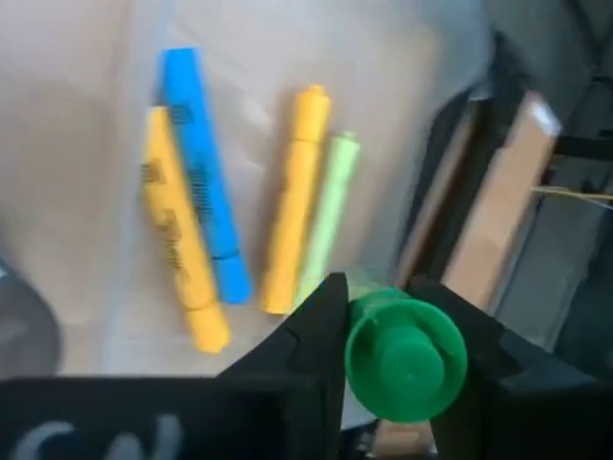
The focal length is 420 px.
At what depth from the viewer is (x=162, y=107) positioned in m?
0.169

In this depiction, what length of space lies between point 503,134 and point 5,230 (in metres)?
0.305

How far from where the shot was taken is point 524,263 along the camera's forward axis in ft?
6.646

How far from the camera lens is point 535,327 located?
226.0 centimetres

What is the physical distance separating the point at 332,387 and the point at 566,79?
2322 mm

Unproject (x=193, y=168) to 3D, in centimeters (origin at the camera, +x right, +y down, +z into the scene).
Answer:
(-4.8, -2.7, 18.4)

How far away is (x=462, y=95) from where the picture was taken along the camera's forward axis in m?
0.277

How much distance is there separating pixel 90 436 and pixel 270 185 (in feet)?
0.647

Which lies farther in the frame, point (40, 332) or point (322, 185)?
point (322, 185)

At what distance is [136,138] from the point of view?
0.189 metres

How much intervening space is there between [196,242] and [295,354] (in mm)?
134

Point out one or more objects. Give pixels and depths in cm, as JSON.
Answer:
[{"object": "green marker", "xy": [404, 358], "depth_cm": 6.6}]

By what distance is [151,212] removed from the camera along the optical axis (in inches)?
7.85

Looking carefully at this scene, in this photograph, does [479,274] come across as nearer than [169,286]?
No

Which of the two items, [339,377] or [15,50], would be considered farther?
[15,50]

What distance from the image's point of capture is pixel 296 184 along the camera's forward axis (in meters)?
0.218

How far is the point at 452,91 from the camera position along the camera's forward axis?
0.925ft

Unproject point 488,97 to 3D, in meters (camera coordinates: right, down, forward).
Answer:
(0.130, -0.095, 0.287)
